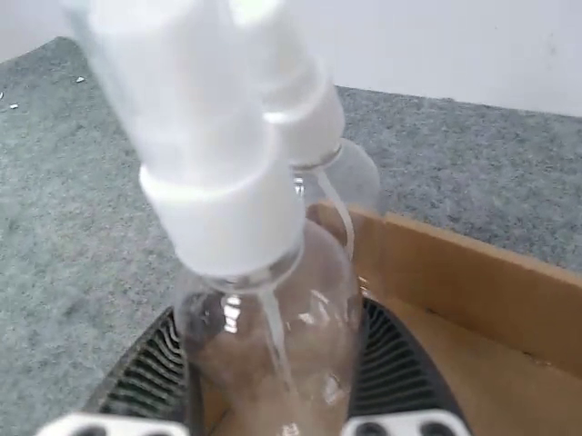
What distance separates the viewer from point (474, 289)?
162mm

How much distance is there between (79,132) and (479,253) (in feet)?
1.188

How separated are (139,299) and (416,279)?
6.02 inches

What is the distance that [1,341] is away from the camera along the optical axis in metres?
0.230

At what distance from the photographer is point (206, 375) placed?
0.323 ft

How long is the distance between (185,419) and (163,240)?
193 millimetres

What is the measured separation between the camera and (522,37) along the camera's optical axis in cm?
24.5

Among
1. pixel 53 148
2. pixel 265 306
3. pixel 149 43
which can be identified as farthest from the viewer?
pixel 53 148

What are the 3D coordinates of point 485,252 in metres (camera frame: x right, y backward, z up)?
(0.066, -0.147, -0.012)

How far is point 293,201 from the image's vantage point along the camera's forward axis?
0.076 meters

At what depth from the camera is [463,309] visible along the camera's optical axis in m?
0.175

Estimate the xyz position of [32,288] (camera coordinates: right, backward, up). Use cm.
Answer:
(-16.5, -25.4, -4.3)

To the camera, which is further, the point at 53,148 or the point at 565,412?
the point at 53,148

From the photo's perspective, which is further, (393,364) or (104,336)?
(104,336)

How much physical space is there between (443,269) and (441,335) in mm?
37

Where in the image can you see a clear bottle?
[265, 313]

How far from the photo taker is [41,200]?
0.315m

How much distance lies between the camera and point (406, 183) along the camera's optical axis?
258 mm

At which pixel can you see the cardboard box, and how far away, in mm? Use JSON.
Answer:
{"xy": [455, 272], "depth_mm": 163}
